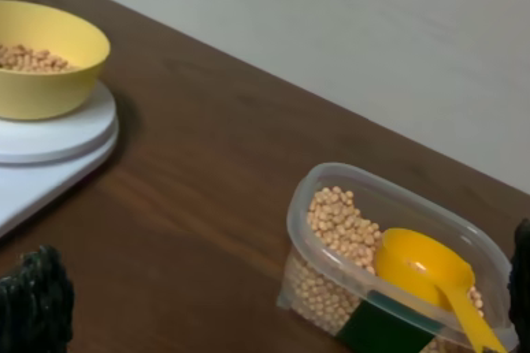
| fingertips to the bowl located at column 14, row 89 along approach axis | 19.7 centimetres |
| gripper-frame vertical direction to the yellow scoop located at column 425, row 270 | down |
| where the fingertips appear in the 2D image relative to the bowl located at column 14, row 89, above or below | below |
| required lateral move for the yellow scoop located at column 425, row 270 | right |
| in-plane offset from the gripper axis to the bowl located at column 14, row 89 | 17.2 centimetres to the left and 2.8 centimetres down |
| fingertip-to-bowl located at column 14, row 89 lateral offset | 17.2 centimetres to the left |
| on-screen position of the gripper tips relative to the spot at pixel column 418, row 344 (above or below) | above |
